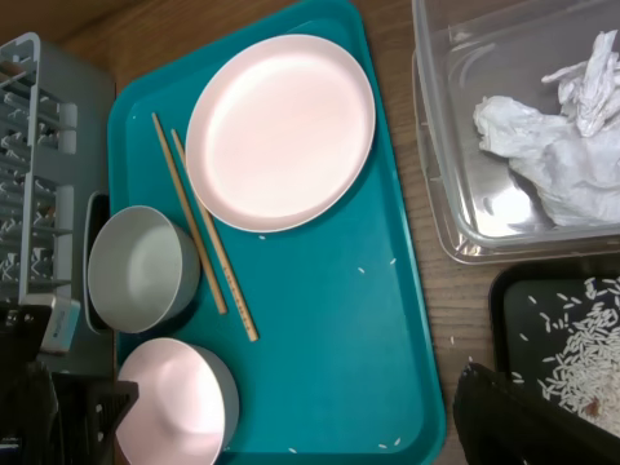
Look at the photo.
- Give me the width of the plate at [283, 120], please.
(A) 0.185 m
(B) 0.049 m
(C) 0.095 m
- A
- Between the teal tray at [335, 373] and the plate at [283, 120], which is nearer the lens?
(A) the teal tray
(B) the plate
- A
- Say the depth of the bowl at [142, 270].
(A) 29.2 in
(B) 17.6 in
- B
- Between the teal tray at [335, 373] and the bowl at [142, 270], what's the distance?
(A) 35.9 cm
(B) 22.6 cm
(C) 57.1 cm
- B
